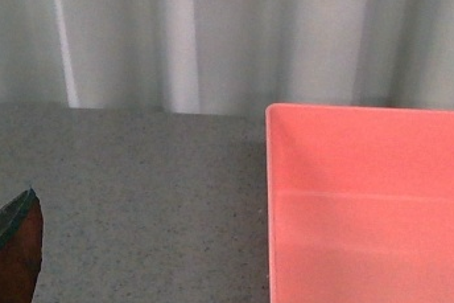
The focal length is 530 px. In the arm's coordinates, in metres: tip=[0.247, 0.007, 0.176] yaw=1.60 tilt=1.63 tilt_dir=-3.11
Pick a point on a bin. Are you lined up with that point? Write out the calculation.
Bin: pixel (393, 254)
Spot straight below the gripper: below the image
Error right in the image: about 0.151 m
Error up in the image: about 0.276 m
Image right, in the arm's axes = (cos(yaw), sin(yaw)) = (cos(1.60), sin(1.60)) = (-0.029, 1.000)
Image up, in the arm's axes = (-sin(yaw), cos(yaw)) = (-1.000, -0.029)
Move = error right * image right + error up * image up = 0.151 * (-0.029, 1.000) + 0.276 * (-1.000, -0.029) = (-0.280, 0.143) m
Target = tip + move = (0.247, 0.007) + (-0.280, 0.143) = (-0.033, 0.150) m
Length of the move = sqrt((-0.280)^2 + 0.143^2) = 0.314 m
Lined up (within 0.02 m)? 0.314 >= 0.02, so no
